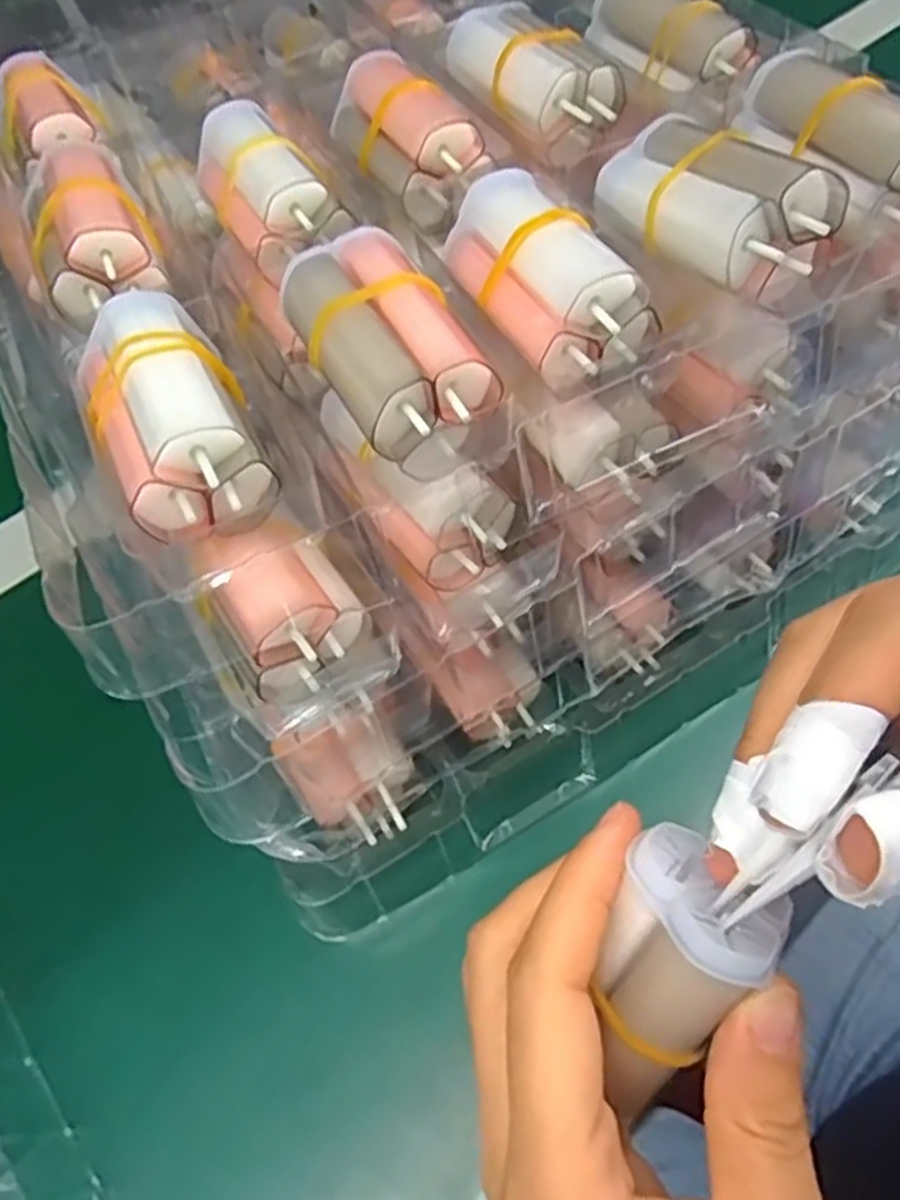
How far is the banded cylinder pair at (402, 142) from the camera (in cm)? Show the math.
Endpoints: (345, 78), (457, 194)
Physical size ~ 5.4 cm
Apparent size = sqrt((457 - 345)**2 + (194 - 78)**2) = 161 px
Focal length ~ 800 px
Depth = focal length * physical size / apparent size = 800 * 5.4 / 161 = 26.8 cm
